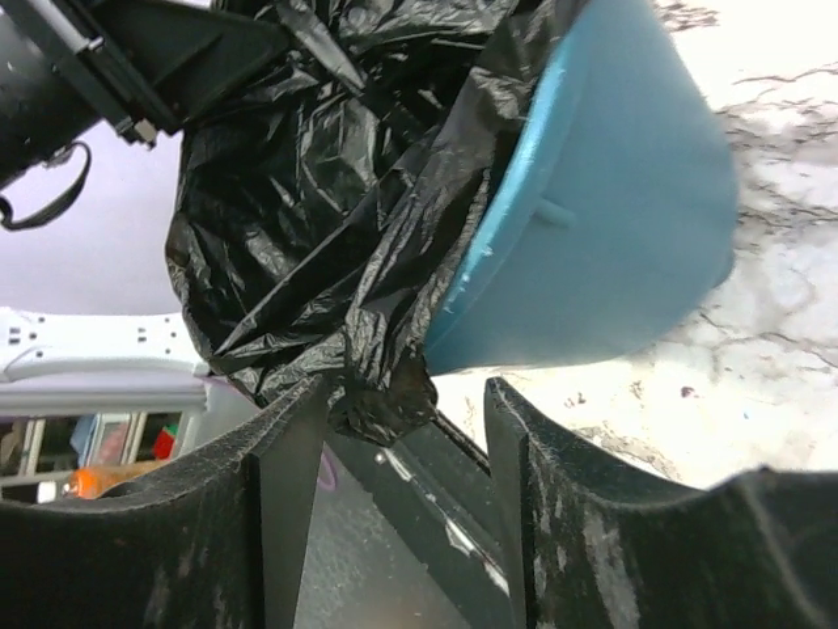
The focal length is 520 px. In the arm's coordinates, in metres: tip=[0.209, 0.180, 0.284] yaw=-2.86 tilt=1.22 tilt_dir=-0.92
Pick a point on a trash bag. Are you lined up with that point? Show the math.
Trash bag: at (338, 184)
Going straight down, the gripper lands at: (407, 385)
Offset right in the picture ≈ -0.110 m
Offset up in the picture ≈ 0.118 m
Picture right, in the arm's axes = (cos(yaw), sin(yaw)) = (cos(-2.86), sin(-2.86)) = (-0.961, -0.278)
Picture up, in the arm's axes = (-sin(yaw), cos(yaw)) = (0.278, -0.961)
Move = offset right · picture right + offset up · picture up = -0.110 · (-0.961, -0.278) + 0.118 · (0.278, -0.961) = (0.139, -0.083) m
New position = tip + move = (0.209, 0.180) + (0.139, -0.083) = (0.348, 0.097) m
Distance to move = √(0.139² + (-0.083)²) = 0.162 m
Lined up (within 0.02 m)? 0.162 ≥ 0.02, so no
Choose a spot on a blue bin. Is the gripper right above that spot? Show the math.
Blue bin: at (604, 241)
Going straight down, the gripper lands at: (407, 385)
Offset right in the picture ≈ 0.031 m
Offset up in the picture ≈ 0.053 m
Picture right, in the arm's axes = (cos(yaw), sin(yaw)) = (cos(-2.86), sin(-2.86)) = (-0.961, -0.278)
Picture up, in the arm's axes = (-sin(yaw), cos(yaw)) = (0.278, -0.961)
Move = offset right · picture right + offset up · picture up = 0.031 · (-0.961, -0.278) + 0.053 · (0.278, -0.961) = (-0.015, -0.060) m
New position = tip + move = (0.209, 0.180) + (-0.015, -0.060) = (0.194, 0.120) m
Distance to move = √((-0.015)² + (-0.060)²) = 0.062 m
Lined up (within 0.02 m)? 0.062 ≥ 0.02, so no
